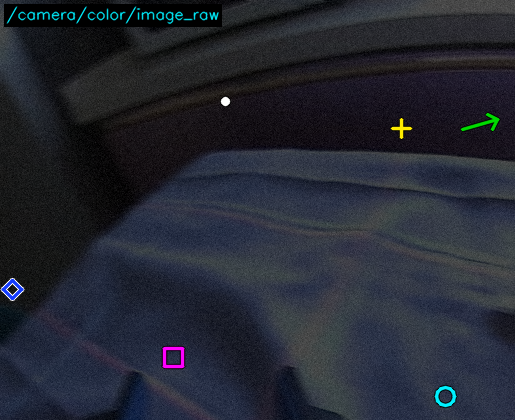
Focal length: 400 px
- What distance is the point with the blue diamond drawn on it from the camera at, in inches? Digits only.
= 40.0
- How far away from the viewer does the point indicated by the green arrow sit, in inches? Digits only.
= 18.6
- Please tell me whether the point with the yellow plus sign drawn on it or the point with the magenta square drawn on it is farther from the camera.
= point with the yellow plus sign drawn on it
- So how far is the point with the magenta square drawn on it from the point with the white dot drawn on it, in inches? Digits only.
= 17.8
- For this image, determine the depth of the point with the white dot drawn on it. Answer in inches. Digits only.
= 23.3
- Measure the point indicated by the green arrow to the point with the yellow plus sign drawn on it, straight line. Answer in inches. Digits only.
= 5.7
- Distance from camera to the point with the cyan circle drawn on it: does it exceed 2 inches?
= yes
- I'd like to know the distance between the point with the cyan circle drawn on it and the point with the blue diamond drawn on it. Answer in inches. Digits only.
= 47.1
